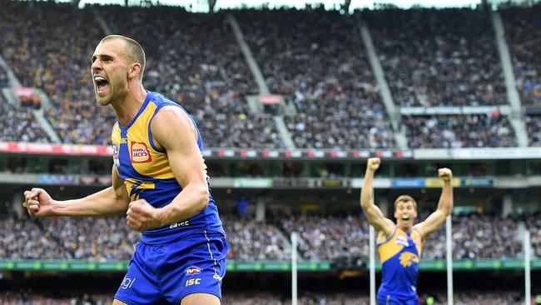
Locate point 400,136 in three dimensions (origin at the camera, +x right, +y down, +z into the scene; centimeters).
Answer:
(774, -96, 5028)

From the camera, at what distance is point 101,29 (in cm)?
5622

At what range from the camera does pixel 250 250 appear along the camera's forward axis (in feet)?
149

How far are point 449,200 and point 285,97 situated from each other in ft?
135

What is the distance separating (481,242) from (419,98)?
1050 cm

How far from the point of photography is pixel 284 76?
5488cm

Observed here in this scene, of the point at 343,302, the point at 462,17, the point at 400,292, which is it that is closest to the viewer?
the point at 400,292

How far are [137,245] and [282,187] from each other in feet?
143

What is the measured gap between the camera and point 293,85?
5388 centimetres

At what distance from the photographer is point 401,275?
39.2 ft

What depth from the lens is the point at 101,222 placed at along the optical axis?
152 feet

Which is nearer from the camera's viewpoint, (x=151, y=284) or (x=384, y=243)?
(x=151, y=284)

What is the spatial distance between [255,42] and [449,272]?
1070 inches

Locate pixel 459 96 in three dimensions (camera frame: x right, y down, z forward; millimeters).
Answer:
(11614, -3461, 52156)

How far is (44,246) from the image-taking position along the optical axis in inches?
1751

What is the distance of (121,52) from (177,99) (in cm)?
4540

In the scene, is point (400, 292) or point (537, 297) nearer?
point (400, 292)

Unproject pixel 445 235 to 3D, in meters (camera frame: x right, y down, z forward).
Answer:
(9.51, 4.49, 45.94)

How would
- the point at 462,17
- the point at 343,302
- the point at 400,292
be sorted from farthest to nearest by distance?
the point at 462,17, the point at 343,302, the point at 400,292

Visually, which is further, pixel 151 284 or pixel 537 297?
pixel 537 297

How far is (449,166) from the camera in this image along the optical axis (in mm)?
50781

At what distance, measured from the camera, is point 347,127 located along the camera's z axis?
164 feet

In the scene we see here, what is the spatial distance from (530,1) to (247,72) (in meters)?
21.0
